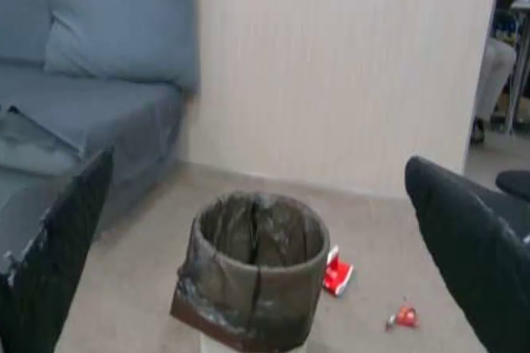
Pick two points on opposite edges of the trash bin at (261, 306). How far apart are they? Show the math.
Actual size ≈ 23.7 cm
Edges: (175, 288), (313, 318)
Size in the image = √((313 − 175)² + (318 − 288)²) = 141 px
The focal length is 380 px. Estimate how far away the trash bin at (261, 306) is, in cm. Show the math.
Depth = focal length × actual size ÷ size in the image = 380 × 23.7 ÷ 141 = 63.9 cm
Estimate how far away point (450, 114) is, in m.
1.52
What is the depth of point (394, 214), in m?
1.50
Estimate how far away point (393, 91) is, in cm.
155.1
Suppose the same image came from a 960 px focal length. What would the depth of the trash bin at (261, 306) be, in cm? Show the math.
Depth = focal length × actual size ÷ size in the image = 960 × 23.7 ÷ 141 = 161.4 cm
